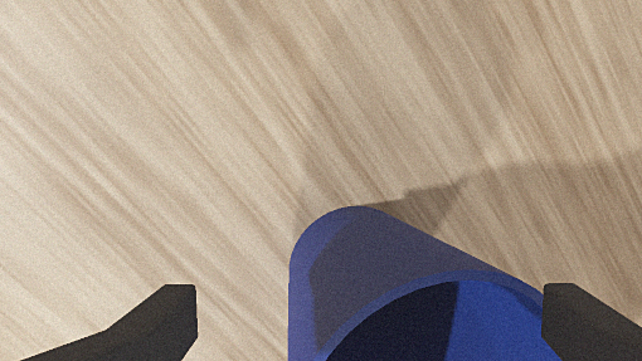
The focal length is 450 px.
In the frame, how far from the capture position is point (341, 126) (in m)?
0.202

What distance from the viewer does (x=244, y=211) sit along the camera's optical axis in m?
0.203

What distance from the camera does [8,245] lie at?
0.188m

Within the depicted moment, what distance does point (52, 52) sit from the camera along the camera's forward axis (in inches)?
6.86

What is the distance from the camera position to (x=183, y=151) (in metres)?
0.192

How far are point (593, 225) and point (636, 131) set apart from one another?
0.185 ft

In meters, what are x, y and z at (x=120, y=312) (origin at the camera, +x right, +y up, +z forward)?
(-0.086, -0.057, 0.204)

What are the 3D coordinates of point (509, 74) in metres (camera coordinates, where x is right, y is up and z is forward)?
(0.091, 0.051, 0.212)

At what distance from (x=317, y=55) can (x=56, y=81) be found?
101mm

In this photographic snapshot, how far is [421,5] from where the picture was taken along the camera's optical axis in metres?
0.196

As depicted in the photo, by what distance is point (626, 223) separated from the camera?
0.814ft

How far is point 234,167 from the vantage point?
7.78 inches

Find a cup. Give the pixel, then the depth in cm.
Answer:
[417,326], 20.4 cm
